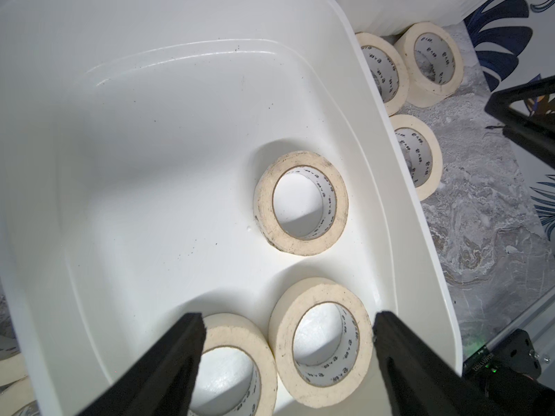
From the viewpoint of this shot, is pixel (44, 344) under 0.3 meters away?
yes
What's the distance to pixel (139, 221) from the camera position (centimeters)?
Maybe 25.7 centimeters.
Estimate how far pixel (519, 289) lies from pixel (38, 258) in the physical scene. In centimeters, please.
Estimated: 61.2 centimeters.
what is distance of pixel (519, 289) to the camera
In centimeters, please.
I'd say 37.4 centimeters.
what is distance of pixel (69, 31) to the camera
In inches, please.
Roughly 8.1 inches.
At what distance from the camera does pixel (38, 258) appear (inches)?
The camera is 6.9 inches from pixel (38, 258).
